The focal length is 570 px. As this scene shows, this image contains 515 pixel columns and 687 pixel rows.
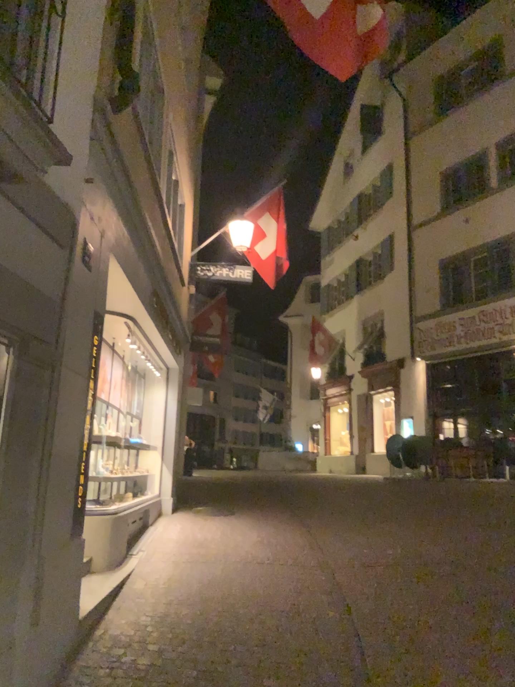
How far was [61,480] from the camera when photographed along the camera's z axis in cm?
324

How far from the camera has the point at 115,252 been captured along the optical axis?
463cm

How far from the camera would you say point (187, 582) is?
486 centimetres

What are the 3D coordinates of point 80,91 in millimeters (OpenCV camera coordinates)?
(-995, -1383, 3240)

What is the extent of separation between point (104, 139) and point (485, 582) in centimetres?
468

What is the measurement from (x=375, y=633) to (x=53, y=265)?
3247 millimetres

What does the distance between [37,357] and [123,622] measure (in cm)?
217

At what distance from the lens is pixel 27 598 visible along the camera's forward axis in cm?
279

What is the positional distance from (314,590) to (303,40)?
4.22 meters

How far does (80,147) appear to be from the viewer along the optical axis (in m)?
3.30

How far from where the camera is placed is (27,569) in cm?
277

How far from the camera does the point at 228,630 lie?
391 centimetres

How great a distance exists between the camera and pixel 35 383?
2.85 meters

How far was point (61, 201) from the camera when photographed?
3.05 meters

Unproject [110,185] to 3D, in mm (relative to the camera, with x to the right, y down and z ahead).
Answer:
(-1066, -1098, 4172)

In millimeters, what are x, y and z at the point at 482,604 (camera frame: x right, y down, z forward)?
(1763, 2084, 4465)
